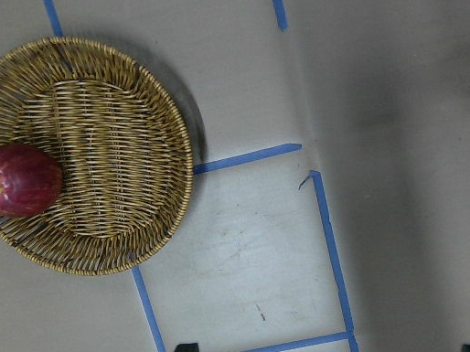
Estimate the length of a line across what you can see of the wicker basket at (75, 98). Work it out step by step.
Physical span: about 24.3 cm
Edge pixels: (91, 41), (91, 274)
Apparent span = 274 - 41 = 233 px
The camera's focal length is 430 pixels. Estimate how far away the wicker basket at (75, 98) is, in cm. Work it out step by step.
Distance from the camera = focal length * physical span / apparent span = 430 * 24.3 / 233 = 44.8 cm
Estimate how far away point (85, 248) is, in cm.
48.8
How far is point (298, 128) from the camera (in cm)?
46.3
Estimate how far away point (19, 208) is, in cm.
42.6
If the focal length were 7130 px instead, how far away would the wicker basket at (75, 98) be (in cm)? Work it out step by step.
Distance from the camera = focal length * physical span / apparent span = 7130 * 24.3 / 233 = 743.6 cm
